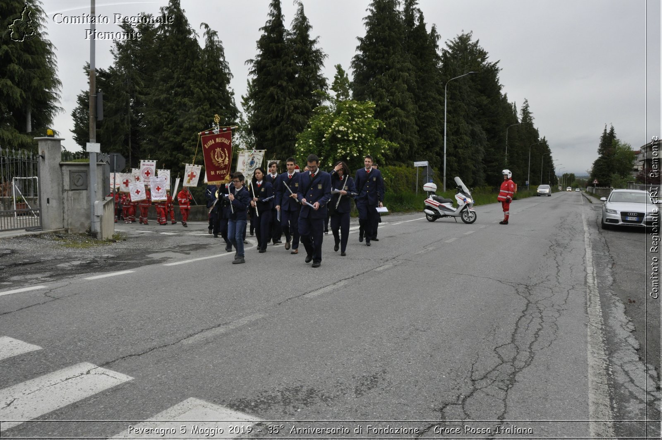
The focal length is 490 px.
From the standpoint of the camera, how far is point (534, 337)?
190 inches

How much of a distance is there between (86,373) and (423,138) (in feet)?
145

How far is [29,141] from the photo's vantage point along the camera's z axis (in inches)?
1152

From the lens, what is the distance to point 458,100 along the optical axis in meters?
50.4

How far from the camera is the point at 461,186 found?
18016 millimetres

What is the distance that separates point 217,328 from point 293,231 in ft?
18.0

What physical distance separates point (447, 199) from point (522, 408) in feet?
51.0

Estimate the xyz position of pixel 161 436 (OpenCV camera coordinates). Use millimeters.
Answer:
(-976, 1241, 2803)

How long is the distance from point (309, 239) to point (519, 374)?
5069mm

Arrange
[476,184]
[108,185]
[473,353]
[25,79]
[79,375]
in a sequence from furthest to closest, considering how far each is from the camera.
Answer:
[476,184], [25,79], [108,185], [473,353], [79,375]

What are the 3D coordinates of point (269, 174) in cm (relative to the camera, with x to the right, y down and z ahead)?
(-144, -106, 1134)

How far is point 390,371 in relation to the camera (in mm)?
3807

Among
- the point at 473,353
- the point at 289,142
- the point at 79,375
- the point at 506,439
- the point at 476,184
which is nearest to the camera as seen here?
the point at 506,439

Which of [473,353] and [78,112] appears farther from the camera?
[78,112]

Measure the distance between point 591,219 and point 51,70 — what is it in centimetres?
3221

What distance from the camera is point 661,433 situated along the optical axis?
9.96 ft

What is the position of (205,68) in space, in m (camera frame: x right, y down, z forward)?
(-10.03, -12.10, 38.97)

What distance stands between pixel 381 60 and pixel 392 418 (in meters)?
40.0

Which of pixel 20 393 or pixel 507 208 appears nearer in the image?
pixel 20 393

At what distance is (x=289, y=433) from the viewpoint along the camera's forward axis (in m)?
2.88

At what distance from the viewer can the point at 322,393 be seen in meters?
3.38

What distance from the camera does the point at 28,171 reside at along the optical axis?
1190 cm

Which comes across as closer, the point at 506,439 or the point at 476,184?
the point at 506,439
